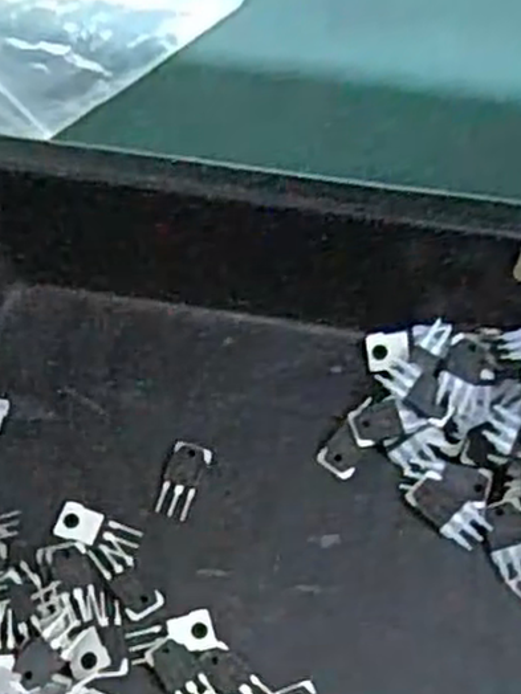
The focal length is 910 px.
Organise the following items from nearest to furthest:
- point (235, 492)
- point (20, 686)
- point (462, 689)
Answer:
point (20, 686)
point (462, 689)
point (235, 492)

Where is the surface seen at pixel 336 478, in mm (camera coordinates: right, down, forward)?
(31, 55, 378)

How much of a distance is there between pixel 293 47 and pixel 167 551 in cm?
28.6

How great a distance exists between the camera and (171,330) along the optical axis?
0.41m

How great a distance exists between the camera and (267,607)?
0.35 metres

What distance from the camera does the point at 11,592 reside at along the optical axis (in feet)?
1.06

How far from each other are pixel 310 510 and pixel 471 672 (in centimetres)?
8.9

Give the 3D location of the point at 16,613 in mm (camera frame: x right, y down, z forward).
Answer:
(-90, 98, 321)

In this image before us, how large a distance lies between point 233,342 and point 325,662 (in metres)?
0.15

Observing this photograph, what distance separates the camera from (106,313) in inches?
16.38

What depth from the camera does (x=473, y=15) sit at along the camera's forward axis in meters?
0.53

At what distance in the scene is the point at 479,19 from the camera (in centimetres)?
52.5

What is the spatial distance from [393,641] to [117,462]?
0.438ft

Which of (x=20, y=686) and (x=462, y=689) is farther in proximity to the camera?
(x=462, y=689)

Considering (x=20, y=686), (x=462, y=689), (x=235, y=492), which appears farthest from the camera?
(x=235, y=492)

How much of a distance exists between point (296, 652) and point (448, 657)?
0.06m

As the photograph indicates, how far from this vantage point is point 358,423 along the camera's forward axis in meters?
0.38

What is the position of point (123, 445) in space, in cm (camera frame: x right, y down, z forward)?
(-5.8, 4.2, 38.2)

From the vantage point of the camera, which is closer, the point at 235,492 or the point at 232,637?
the point at 232,637

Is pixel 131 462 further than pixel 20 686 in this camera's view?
Yes

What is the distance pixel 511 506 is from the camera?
36.8 cm

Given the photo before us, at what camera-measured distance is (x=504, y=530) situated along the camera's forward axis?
14.26 inches

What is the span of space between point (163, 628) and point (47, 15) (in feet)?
1.13
